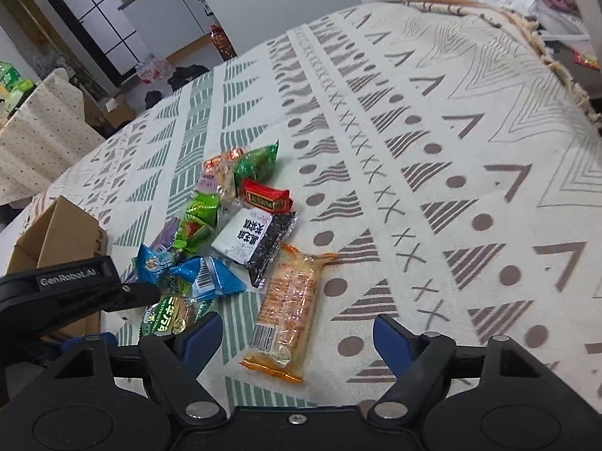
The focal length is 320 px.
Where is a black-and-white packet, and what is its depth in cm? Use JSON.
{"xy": [254, 237], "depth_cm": 25.4}
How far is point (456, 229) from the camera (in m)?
0.212
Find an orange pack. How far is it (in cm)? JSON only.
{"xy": [289, 310], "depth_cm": 21.3}
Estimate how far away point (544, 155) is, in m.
0.200
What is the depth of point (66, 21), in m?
1.931
